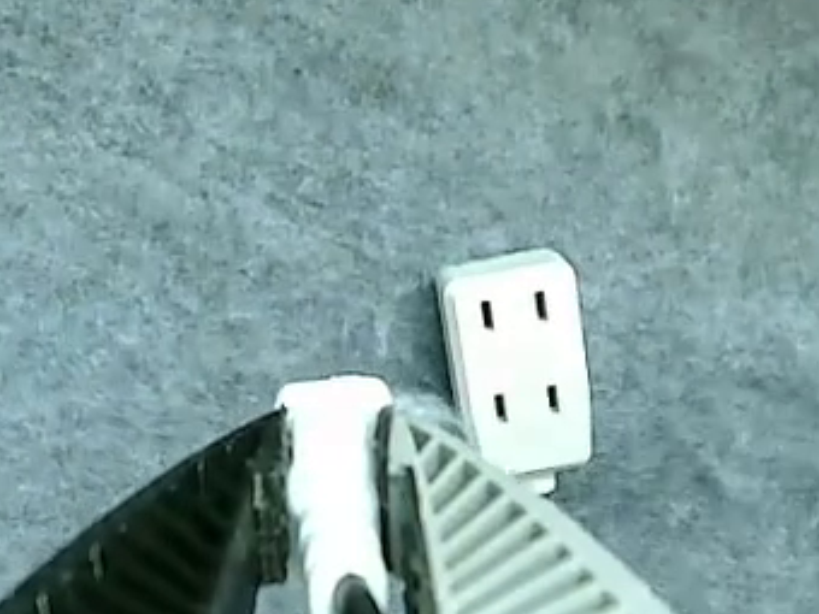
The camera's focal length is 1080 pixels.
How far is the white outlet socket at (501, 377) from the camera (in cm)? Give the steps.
Real span ≈ 3.1 cm
Endpoints: (451, 385), (586, 364)
Span in pixels = √((586 - 451)² + (385 - 364)²) = 137 px
Depth = focal length × real span / span in pixels = 1080 × 3.1 / 137 = 24.4 cm
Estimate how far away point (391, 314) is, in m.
0.256
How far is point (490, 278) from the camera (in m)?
0.244
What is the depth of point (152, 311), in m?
0.252
